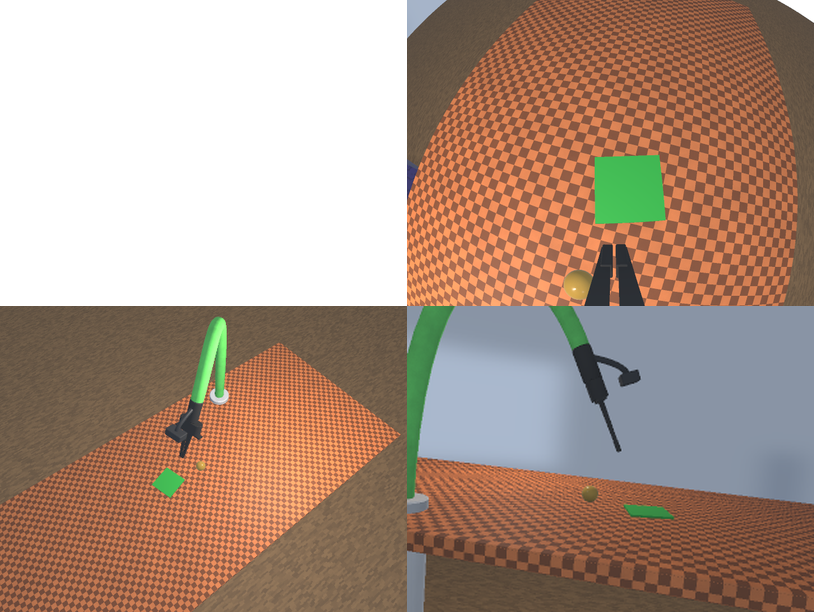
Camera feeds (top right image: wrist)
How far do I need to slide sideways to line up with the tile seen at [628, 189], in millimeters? 21 mm right, roughly.
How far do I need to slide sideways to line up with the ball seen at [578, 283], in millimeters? 41 mm left, roughly.
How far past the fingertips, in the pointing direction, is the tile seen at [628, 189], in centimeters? About 14.5 cm.
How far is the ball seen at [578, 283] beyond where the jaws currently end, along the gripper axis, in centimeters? Estimated 6.1 cm.
